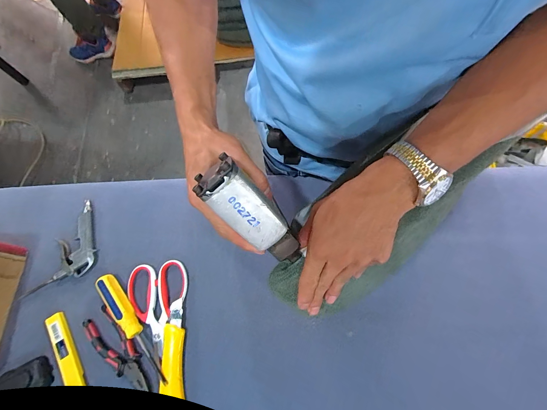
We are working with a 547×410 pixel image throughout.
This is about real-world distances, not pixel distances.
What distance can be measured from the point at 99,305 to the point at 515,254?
2.351 feet

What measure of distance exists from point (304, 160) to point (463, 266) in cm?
32.8

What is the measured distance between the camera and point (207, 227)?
50.5 cm

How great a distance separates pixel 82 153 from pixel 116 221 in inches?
48.39

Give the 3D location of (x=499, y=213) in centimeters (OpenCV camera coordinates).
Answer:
(40.6, 1.5, 48.9)

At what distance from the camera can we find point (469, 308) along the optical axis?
1.517 ft

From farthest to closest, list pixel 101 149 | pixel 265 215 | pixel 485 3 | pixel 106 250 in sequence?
pixel 101 149, pixel 106 250, pixel 265 215, pixel 485 3

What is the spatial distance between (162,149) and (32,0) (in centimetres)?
154.6

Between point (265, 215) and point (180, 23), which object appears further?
point (180, 23)

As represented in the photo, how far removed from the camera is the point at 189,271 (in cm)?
47.0

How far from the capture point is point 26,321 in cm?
45.5

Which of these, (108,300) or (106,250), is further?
(106,250)

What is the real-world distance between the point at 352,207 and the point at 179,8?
27.5 cm

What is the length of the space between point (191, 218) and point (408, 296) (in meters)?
0.41

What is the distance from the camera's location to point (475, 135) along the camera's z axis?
22.5 centimetres

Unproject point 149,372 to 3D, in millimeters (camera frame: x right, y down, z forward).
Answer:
(-191, 259, 420)

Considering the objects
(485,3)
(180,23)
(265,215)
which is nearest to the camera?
(485,3)

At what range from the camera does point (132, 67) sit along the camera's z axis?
1423mm

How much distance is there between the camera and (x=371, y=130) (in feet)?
1.05

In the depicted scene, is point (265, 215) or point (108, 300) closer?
point (265, 215)

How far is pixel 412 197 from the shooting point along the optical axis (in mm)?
248

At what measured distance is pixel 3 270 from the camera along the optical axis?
45.7cm

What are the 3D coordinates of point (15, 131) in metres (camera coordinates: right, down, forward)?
(-1.455, -0.416, 1.534)
